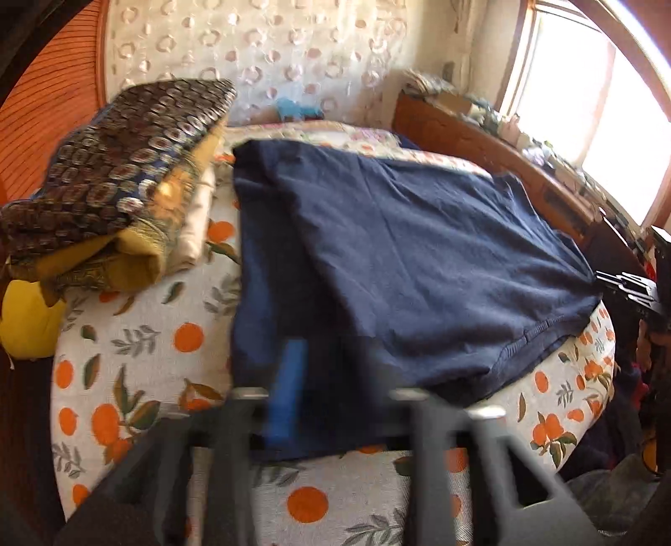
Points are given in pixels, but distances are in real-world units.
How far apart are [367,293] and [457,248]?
11.3 centimetres

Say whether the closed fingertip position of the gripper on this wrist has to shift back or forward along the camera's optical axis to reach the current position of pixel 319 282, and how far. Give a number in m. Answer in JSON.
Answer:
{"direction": "forward", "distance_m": 0.040}

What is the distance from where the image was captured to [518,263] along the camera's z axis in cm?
22.7

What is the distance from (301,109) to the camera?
166.1cm

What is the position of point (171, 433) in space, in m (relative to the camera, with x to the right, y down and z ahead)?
(-0.046, 0.044, 0.057)

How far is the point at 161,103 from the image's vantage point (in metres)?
0.172

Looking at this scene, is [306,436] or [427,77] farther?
[427,77]

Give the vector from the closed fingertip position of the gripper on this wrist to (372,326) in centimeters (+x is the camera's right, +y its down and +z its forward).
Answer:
(2.6, -0.9, 1.8)

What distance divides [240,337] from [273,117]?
6.814 ft

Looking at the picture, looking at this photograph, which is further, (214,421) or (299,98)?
(299,98)

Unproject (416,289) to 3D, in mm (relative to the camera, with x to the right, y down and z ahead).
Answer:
(63, 5, 181)

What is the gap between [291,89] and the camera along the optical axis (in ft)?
5.151

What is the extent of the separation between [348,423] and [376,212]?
7.09 inches

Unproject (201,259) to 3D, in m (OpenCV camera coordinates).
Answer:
(-0.091, -0.016, 0.171)

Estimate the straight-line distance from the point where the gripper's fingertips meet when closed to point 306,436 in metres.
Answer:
0.045

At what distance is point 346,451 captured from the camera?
0.349 ft

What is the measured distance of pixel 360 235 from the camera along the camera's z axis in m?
0.203

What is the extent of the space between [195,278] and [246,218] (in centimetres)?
7.3

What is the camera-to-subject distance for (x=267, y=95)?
1.549 metres

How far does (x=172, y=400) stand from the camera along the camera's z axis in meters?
0.107

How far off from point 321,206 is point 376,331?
11.7 cm

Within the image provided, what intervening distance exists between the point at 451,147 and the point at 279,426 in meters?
1.957

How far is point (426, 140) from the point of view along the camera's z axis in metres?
1.701

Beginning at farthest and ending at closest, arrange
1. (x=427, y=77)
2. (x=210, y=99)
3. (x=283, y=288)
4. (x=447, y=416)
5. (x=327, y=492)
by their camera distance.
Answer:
1. (x=427, y=77)
2. (x=210, y=99)
3. (x=283, y=288)
4. (x=327, y=492)
5. (x=447, y=416)

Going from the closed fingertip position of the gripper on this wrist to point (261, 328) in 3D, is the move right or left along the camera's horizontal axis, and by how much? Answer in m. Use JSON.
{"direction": "left", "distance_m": 0.038}

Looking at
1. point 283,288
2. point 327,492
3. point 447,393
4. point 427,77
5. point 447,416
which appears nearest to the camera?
point 447,416

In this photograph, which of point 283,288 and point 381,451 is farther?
point 283,288
